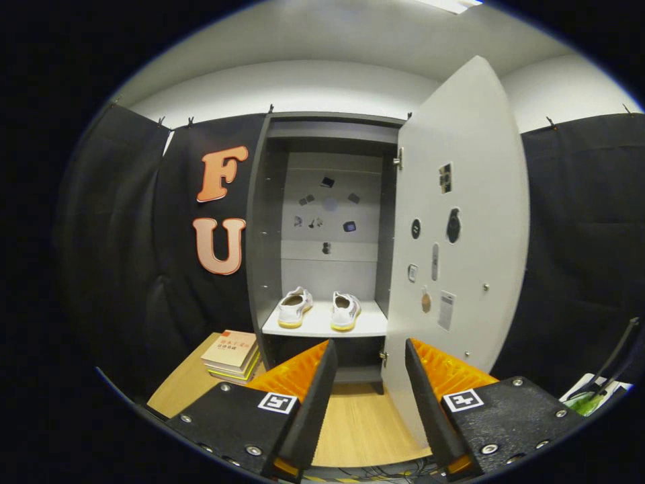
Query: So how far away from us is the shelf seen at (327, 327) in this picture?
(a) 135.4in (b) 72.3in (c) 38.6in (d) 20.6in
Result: (d)
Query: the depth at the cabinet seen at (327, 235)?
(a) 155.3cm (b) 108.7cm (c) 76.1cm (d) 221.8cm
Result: (c)
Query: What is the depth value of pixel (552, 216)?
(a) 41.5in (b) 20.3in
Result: (b)
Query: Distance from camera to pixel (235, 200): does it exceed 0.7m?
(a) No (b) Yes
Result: (b)
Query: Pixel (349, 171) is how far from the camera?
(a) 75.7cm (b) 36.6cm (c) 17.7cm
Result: (a)
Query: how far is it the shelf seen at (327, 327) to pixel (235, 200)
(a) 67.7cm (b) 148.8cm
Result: (a)
